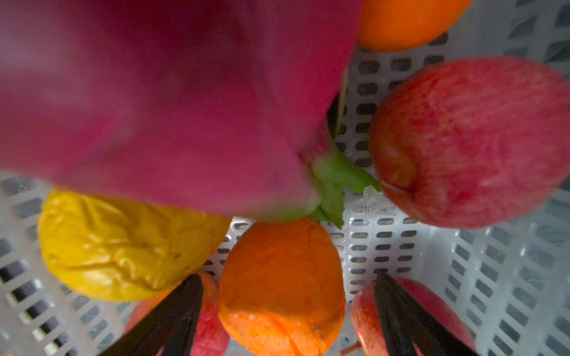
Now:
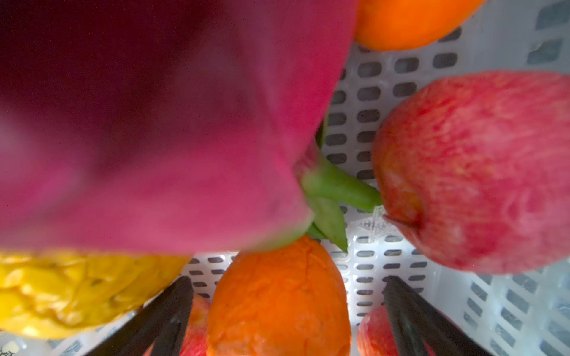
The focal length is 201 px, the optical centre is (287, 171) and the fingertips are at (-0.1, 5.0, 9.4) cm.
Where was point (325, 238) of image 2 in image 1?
[325, 219]
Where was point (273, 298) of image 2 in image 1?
[280, 264]
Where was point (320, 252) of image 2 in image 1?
[320, 230]
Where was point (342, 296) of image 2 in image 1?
[338, 268]
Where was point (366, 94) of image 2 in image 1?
[365, 89]
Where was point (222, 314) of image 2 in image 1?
[234, 278]
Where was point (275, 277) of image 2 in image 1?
[281, 247]
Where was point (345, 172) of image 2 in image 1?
[347, 159]
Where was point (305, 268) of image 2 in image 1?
[307, 241]
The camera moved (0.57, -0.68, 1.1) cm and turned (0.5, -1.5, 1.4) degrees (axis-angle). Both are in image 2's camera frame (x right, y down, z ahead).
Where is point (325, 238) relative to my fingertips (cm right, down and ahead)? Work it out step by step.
Same point in image 1: (325, 219)
Lens distortion: small
Without the rotation = (325, 219) rotated by (-0.5, 1.5, -1.4) degrees = (332, 220)
Disparity in y = 220 - 238 = -18 px
Pixels from centre = 220 - 171 = 49 px
Depth = (focal length * move down - pixels from centre * move ahead) / disparity = (201 * (-0.68) - 49 * 1.1) / (-18) = (-136.68 - 53.9) / (-18) = -190.58 / (-18) = 10.6 cm
Right of the camera ≈ 2.0 cm
Down from the camera ≈ 3.3 cm
From the fingertips = (right, down, depth) - fingertips = (2.0, 3.3, 10.6) - (-0.1, 5.0, 9.4) = (2.1, -1.7, 1.2) cm
Between the fingers? no
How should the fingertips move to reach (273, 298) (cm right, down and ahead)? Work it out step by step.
Same point in image 1: (280, 264)
Lens distortion: small
Without the rotation = (280, 264) rotated by (-0.5, 1.5, -1.4) degrees = (288, 266)
Disparity in y = 266 - 298 = -32 px
Pixels from centre = 266 - 171 = 95 px
Depth = (focal length * move down - pixels from centre * move ahead) / disparity = (201 * (-0.68) - 95 * 1.1) / (-32) = (-136.68 - 104.5) / (-32) = -241.18 / (-32) = 7.5 cm
Right of the camera ≈ -0.5 cm
Down from the camera ≈ 4.5 cm
From the fingertips = (right, down, depth) - fingertips = (-0.5, 4.5, 7.5) - (-0.1, 5.0, 9.4) = (-0.4, -0.5, -1.9) cm
Between the fingers? maybe
